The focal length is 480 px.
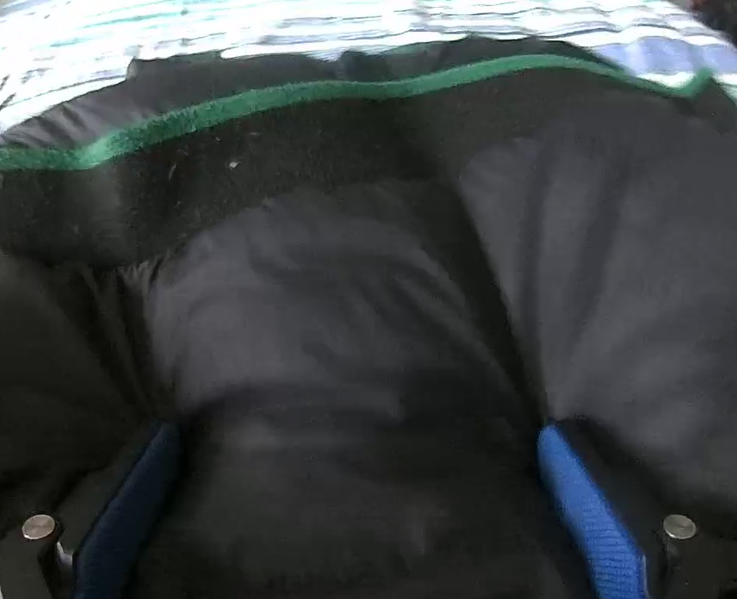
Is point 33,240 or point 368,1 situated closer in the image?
point 33,240

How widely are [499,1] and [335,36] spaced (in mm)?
179

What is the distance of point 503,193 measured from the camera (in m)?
0.13

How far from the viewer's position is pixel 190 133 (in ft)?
0.43

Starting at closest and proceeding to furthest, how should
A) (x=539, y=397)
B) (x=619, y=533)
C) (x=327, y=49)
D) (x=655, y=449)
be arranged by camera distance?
(x=619, y=533), (x=655, y=449), (x=539, y=397), (x=327, y=49)

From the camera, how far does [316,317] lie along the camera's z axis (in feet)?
0.37

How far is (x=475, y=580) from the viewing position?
7.5 centimetres

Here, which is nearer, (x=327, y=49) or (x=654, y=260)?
(x=654, y=260)

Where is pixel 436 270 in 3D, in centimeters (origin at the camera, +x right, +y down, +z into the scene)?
(1.7, -0.7, 12.0)

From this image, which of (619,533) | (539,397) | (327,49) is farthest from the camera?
(327,49)

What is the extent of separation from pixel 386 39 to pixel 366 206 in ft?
0.78

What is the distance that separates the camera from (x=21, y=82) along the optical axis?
0.26 meters

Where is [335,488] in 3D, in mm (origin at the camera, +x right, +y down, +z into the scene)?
(-6, 37, 89)

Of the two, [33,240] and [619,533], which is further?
[33,240]

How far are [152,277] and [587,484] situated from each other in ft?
0.40

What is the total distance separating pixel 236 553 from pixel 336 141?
109 millimetres

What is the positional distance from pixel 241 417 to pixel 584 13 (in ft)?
1.51

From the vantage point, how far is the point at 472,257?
0.12 meters

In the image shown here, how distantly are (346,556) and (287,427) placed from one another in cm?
3.2

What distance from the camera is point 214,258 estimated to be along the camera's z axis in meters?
0.12

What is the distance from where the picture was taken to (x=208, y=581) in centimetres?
7.4

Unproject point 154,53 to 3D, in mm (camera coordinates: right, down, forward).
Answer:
(-151, -175, 285)

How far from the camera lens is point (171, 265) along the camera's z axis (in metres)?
0.13
